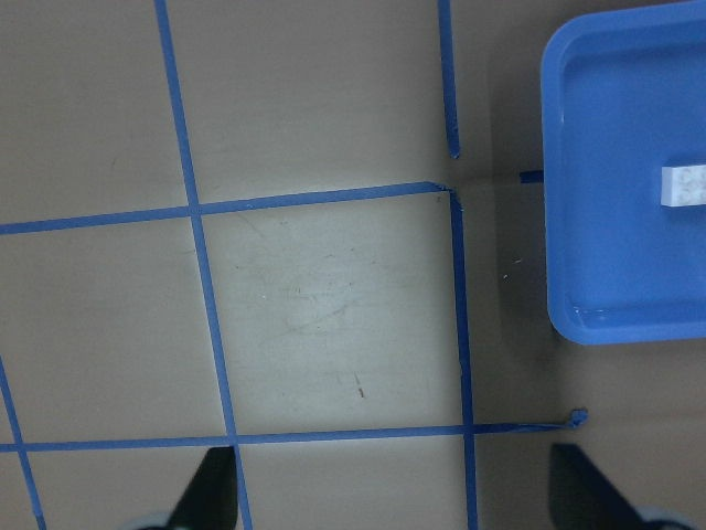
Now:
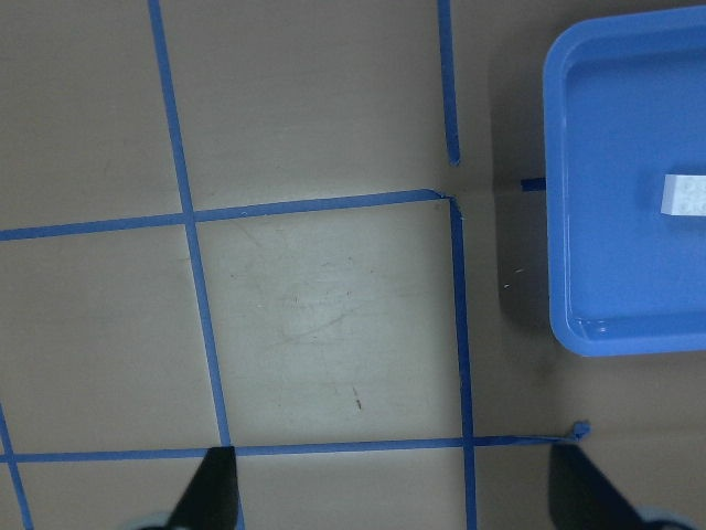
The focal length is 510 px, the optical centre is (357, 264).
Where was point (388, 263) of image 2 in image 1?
[390, 254]
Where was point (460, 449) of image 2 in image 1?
[460, 437]
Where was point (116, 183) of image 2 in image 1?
[123, 177]
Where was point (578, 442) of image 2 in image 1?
[576, 431]
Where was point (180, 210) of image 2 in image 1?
[186, 203]
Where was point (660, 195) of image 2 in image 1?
[659, 187]
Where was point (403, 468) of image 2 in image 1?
[404, 455]
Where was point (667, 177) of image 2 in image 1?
[664, 170]
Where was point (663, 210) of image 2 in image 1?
[663, 202]
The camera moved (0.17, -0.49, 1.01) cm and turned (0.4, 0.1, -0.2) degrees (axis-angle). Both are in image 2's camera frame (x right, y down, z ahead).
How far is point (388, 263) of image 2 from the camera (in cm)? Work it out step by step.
In image 1: (390, 254)
Lens distortion: small
Corrected for the turn = (390, 254) rotated by (-0.4, -0.1, 0.2) degrees = (389, 258)
Parallax in y = 258 - 263 = -5 px, too small to triangulate
Depth ≈ 46.3 cm
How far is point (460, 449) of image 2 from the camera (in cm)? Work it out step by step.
In image 1: (460, 437)
Lens distortion: small
Corrected for the turn = (460, 437) rotated by (-0.4, -0.1, 0.2) degrees = (459, 441)
Parallax in y = 441 - 449 = -8 px, too small to triangulate
Depth ≈ 49.6 cm
